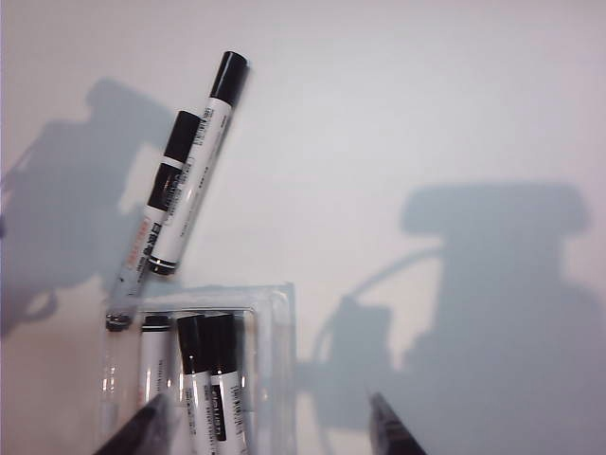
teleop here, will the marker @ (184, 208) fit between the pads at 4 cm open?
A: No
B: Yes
B: Yes
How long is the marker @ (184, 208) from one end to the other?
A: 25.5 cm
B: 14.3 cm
B: 14.3 cm
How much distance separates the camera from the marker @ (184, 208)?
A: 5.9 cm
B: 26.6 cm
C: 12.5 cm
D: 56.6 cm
B: 26.6 cm
